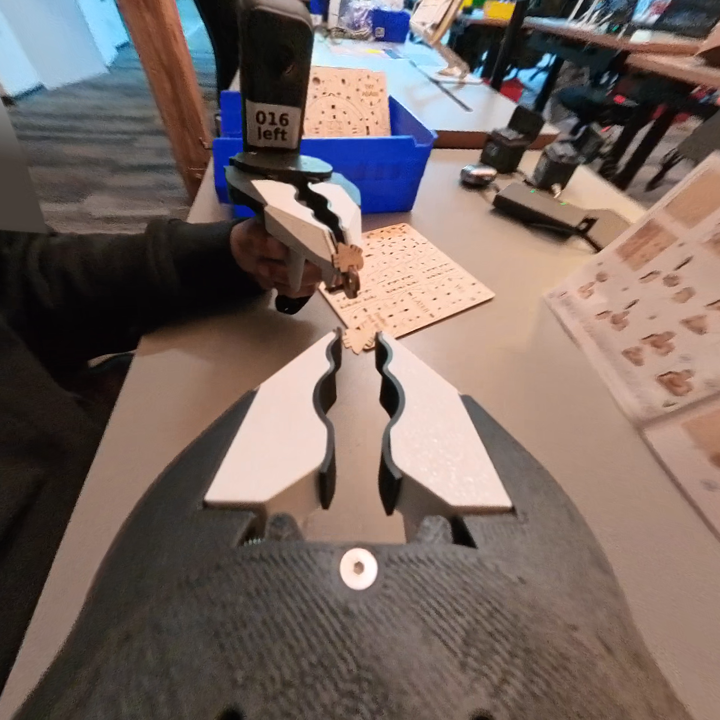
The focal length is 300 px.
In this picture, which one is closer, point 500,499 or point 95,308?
point 500,499

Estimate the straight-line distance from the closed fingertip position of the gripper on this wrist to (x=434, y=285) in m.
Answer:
0.244

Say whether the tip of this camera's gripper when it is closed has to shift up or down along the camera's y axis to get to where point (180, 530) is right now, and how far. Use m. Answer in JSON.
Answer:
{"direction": "down", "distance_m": 0.048}

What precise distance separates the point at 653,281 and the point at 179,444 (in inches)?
17.05

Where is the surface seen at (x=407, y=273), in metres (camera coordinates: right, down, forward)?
(0.060, -0.109, 0.380)

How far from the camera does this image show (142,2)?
1184mm

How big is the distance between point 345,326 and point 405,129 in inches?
14.93

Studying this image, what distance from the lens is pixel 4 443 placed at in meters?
0.203

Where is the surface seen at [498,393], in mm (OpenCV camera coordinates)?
(128, 31, 280)

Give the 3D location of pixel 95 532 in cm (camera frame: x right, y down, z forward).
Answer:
(-17.1, 11.2, 19.6)

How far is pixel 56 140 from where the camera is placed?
2286 millimetres

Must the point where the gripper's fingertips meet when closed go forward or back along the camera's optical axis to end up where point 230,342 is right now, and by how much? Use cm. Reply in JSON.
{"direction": "forward", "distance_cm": 14.6}

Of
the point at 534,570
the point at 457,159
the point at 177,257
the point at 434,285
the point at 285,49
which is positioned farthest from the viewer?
the point at 457,159

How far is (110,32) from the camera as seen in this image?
3.878 metres

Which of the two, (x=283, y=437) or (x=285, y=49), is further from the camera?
(x=285, y=49)

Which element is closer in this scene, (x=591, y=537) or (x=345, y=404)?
(x=591, y=537)

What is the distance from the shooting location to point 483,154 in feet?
2.019

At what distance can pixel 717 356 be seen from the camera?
0.748 ft

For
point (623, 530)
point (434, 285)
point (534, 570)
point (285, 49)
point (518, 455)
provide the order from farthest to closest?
point (434, 285) → point (623, 530) → point (285, 49) → point (518, 455) → point (534, 570)

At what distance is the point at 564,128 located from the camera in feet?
8.693

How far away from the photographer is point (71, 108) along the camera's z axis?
2.733 m

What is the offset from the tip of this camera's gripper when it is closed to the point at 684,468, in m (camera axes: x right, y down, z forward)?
(0.250, 0.098, 0.080)

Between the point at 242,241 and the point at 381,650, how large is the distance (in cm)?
27.1

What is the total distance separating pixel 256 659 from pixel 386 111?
65.5 cm

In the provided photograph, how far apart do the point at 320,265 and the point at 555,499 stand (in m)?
0.141

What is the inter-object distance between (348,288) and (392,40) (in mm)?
2078

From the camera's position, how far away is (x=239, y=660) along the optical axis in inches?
1.60
